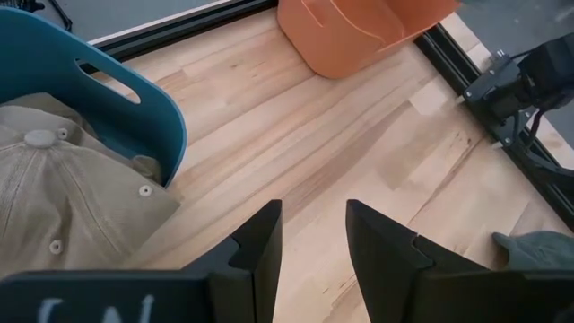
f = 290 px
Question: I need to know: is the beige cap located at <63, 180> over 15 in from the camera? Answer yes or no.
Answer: No.

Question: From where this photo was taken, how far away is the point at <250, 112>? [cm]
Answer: 38.5 cm.

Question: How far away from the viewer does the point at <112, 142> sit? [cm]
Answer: 31.0 cm.

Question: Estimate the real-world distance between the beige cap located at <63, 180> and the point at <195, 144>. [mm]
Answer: 164 mm.

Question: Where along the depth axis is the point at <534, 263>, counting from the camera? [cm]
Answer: 40.5 cm.

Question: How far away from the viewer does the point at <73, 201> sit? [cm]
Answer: 19.0 cm.

